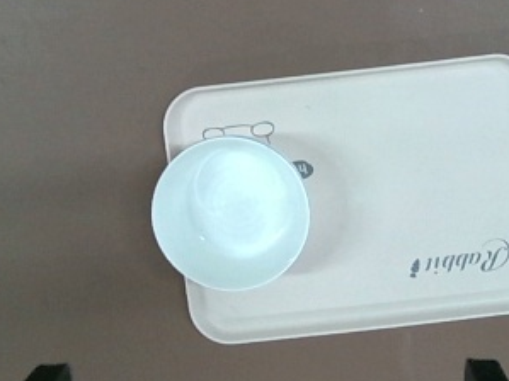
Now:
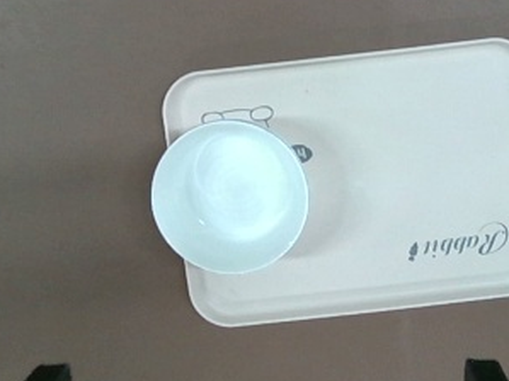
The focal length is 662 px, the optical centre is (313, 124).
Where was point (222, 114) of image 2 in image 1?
[223, 130]
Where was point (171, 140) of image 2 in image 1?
[171, 156]
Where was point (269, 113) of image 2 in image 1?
[270, 128]
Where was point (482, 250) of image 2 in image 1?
[484, 267]
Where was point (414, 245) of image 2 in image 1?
[416, 262]
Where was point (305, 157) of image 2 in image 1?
[306, 173]
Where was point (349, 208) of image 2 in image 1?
[351, 224]
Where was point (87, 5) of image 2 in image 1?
[89, 21]
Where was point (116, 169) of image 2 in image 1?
[116, 184]
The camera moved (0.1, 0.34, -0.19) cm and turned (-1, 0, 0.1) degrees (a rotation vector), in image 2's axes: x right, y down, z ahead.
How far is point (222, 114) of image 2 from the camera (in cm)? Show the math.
Same point in image 1: (223, 130)
Lens distortion: small
Corrected for the turn = (223, 130) rotated by (1, 0, -0.1) degrees = (223, 119)
Shift in y = 119 - 114 = 5 px, too small to triangulate
Estimated depth ≈ 54.6 cm
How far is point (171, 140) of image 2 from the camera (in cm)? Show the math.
Same point in image 1: (171, 156)
Lens distortion: small
Corrected for the turn = (171, 156) rotated by (1, 0, -0.1) degrees = (171, 145)
Shift in y = 145 - 140 = 5 px, too small to triangulate
Estimated depth ≈ 54.7 cm
